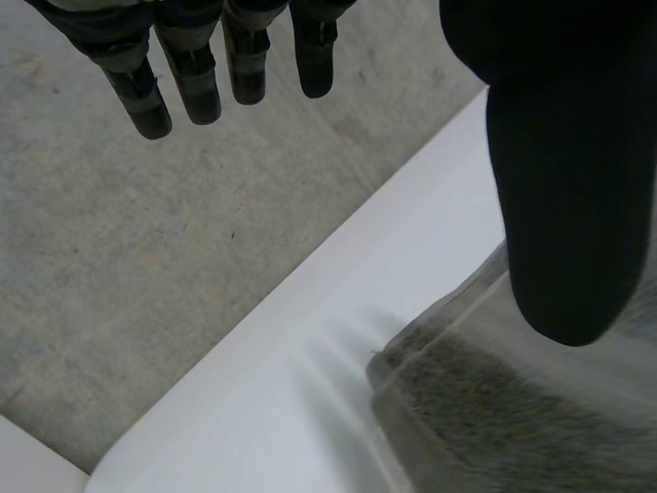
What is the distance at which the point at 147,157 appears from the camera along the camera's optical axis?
529 mm

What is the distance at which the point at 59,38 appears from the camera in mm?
484

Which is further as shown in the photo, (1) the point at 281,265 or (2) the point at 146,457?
(1) the point at 281,265

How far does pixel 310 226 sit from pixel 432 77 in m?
0.320

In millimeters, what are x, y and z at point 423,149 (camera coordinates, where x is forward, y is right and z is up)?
(645, 151, 161)

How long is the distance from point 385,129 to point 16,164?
0.500 meters

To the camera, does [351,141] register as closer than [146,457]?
No

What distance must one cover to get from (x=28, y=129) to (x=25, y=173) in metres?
0.052

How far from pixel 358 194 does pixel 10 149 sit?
1.498ft

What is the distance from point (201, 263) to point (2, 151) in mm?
267

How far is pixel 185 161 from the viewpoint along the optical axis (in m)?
0.545

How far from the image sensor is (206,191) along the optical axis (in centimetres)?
55.8

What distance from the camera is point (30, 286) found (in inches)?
19.70

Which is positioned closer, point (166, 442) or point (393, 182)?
point (166, 442)

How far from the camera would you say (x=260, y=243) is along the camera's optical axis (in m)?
0.590

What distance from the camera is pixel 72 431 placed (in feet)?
1.749

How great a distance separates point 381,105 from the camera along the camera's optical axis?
63.2 centimetres

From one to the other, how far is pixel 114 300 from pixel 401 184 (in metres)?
0.426

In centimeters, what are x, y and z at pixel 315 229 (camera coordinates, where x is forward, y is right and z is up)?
(61.6, -2.1, 3.1)

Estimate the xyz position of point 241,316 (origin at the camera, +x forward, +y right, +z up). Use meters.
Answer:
(0.589, -0.128, -0.098)

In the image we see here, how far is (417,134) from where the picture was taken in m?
0.658
